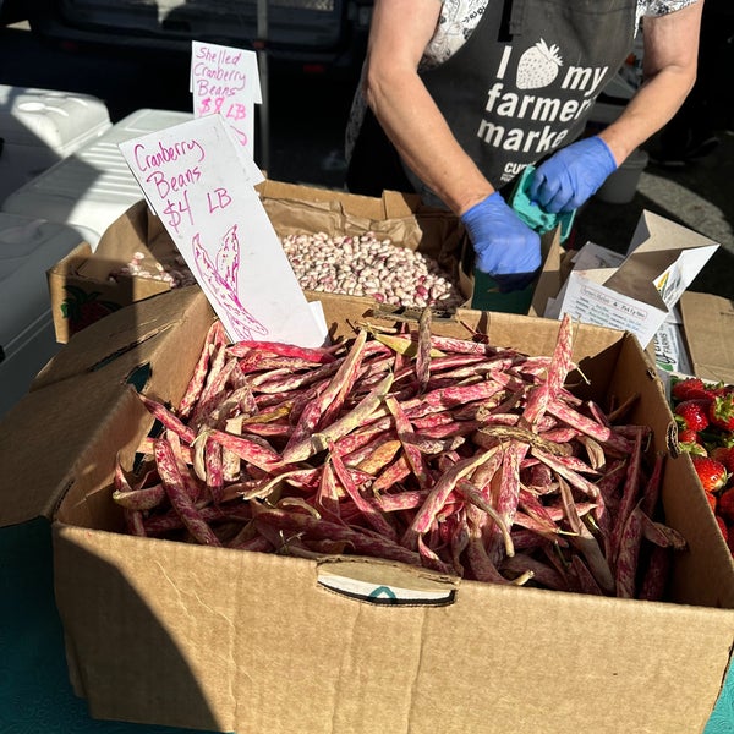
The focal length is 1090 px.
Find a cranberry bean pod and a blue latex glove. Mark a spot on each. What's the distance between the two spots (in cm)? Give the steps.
Cranberry bean pod: at (181, 496), depth ≈ 86.6 cm
Blue latex glove: at (503, 244), depth ≈ 120.1 cm
Difference in the image plane ≈ 38.1 cm
Depth difference = 120.1 − 86.6 = 33.5 cm
Total distance = √(difference in the image plane² + depth difference²) = √(38.1² + 33.5²) = 50.7 cm
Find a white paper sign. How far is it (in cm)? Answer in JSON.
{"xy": [223, 230], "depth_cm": 94.7}
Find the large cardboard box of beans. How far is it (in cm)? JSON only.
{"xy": [290, 217], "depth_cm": 137.3}
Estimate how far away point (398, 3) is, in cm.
115.5
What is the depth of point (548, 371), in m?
0.965
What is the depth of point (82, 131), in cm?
164.1
